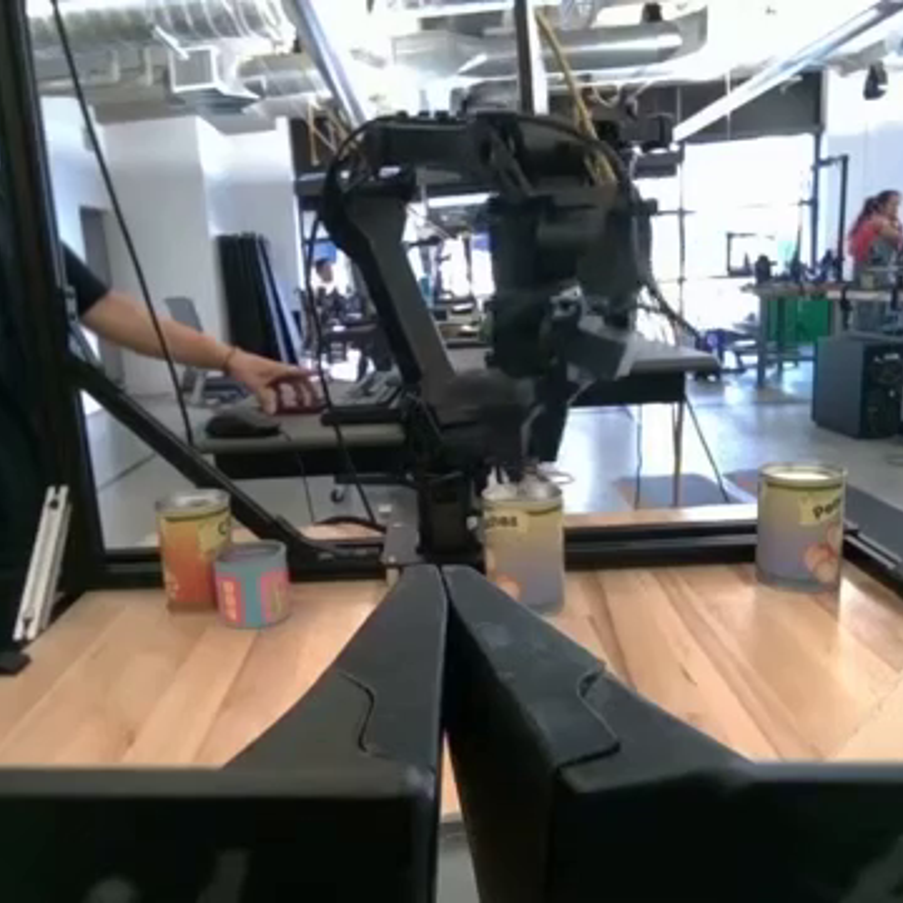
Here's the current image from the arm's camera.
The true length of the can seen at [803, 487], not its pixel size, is 10.6 centimetres.
